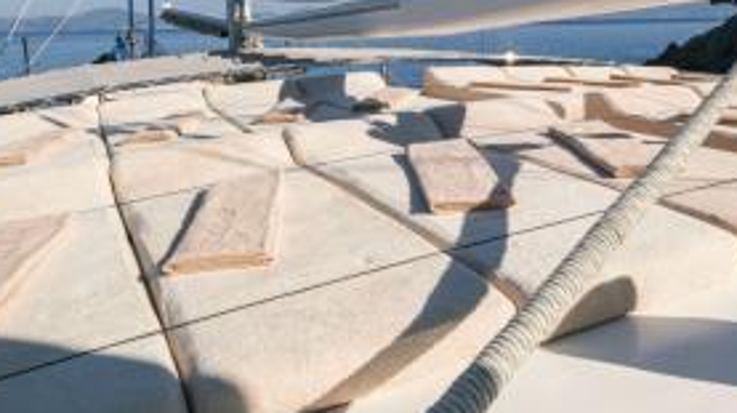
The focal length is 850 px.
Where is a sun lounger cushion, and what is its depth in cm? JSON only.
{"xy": [549, 235], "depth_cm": 244.3}
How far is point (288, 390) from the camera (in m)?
1.805
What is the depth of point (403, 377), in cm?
196.7
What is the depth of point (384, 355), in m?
1.907
